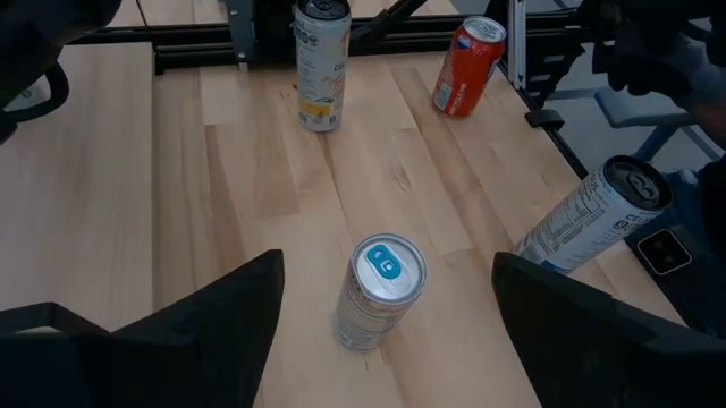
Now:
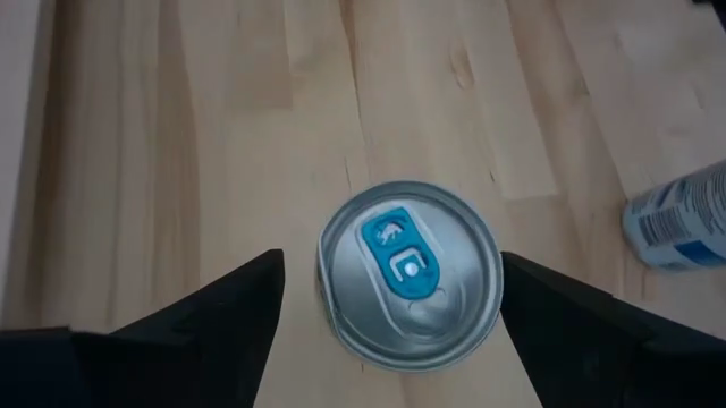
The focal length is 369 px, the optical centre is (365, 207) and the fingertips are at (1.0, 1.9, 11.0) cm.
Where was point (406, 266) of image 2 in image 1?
[387, 266]
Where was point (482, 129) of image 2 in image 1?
[420, 214]
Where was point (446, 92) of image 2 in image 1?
[394, 193]
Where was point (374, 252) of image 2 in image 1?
[373, 262]
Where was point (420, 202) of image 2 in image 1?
[389, 242]
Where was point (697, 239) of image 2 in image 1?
[544, 259]
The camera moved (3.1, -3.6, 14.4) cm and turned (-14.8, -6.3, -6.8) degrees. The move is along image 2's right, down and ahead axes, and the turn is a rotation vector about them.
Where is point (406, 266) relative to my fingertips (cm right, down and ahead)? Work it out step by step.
In image 1: (387, 266)
Lens distortion: small
With the camera's turn undone = (387, 266) rotated by (14.8, 6.3, 6.8) degrees = (426, 175)
Disparity in y = 175 - 266 = -91 px
Pixels from centre = 175 - 207 = -32 px
Depth = (focal length * move down - pixels from centre * move ahead) / disparity = (369 * (-3.6) - (-32) * 14.4) / (-91) = (-1328.4 - (-460.8)) / (-91) = -867.6 / (-91) = 9.5 cm
Right of the camera = (x - centre x) * depth / focal length = (406 - 365) * 9.5 / 369 = 1.1 cm
Down from the camera = (y - centre y) * depth / focal length = (266 - 207) * 9.5 / 369 = 1.5 cm
Offset = (right, down, depth) - fingertips = (1.1, 1.5, 9.5) - (1.0, 1.9, 11.0) = (0.1, -0.4, -1.5) cm
If I closed now, would that point be between the fingertips? yes
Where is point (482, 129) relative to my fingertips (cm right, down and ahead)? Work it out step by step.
In image 1: (420, 214)
Lens distortion: small
With the camera's turn undone = (420, 214) rotated by (14.8, 6.3, 6.8) degrees = (469, 126)
Disparity in x = 469 - 482 = -13 px
Pixels from centre = 469 - 365 = 104 px
Depth = (focal length * move right - pixels from centre * move ahead) / disparity = (369 * 3.1 - 104 * 14.4) / (-13) = (1143.9 - 1497.6) / (-13) = -353.7 / (-13) = 27.2 cm
Right of the camera = (x - centre x) * depth / focal length = (482 - 365) * 27.2 / 369 = 8.6 cm
Down from the camera = (y - centre y) * depth / focal length = (129 - 207) * 27.2 / 369 = -5.7 cm
Offset = (right, down, depth) - fingertips = (8.6, -5.7, 27.2) - (1.0, 1.9, 11.0) = (7.6, -7.6, 16.2) cm
If I closed now, would that point be between the fingertips? no
